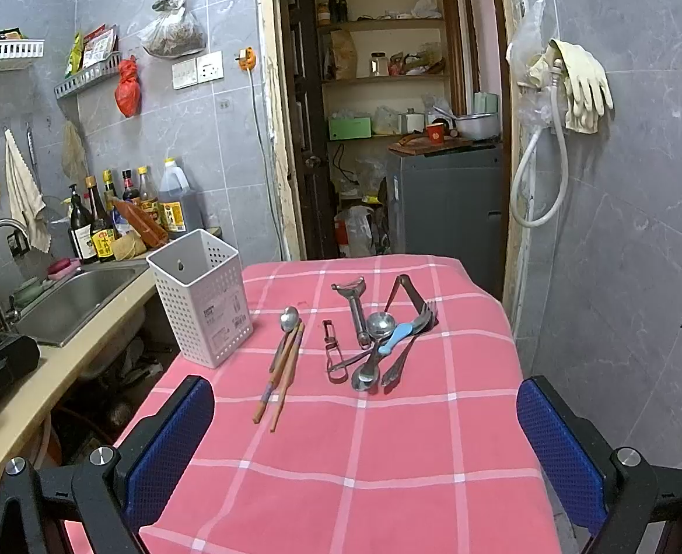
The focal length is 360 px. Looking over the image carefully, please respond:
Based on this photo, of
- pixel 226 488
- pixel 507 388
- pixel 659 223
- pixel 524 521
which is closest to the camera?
pixel 524 521

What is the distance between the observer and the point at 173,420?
0.271 feet

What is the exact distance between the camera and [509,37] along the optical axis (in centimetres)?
78.2

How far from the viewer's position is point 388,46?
1938mm

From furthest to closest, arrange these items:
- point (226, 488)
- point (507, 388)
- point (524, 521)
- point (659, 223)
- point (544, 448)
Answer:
point (659, 223) → point (507, 388) → point (226, 488) → point (524, 521) → point (544, 448)

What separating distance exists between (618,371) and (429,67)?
1.99 meters

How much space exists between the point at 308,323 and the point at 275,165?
24.06 inches

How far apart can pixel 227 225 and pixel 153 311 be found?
379mm

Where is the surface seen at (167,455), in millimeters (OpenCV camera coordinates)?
(-45, 45, 75)

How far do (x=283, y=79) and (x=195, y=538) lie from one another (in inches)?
41.49

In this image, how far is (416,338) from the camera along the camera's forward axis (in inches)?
18.73

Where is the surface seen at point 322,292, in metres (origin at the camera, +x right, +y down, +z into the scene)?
(-0.032, 0.027, 0.635)

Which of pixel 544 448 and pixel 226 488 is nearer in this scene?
pixel 544 448

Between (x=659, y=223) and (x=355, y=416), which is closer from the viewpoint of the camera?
(x=355, y=416)

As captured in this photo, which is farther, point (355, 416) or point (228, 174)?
point (228, 174)

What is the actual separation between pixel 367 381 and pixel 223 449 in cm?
18.2

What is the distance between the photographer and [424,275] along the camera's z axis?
627mm

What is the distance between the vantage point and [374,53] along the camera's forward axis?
6.268 feet

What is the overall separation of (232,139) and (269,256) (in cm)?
38.4

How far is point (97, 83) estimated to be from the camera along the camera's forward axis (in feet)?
2.90

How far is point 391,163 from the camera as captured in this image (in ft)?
5.07

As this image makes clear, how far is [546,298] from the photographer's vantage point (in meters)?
1.07

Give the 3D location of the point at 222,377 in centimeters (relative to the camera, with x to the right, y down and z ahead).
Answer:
(-16.3, 13.7, 46.2)
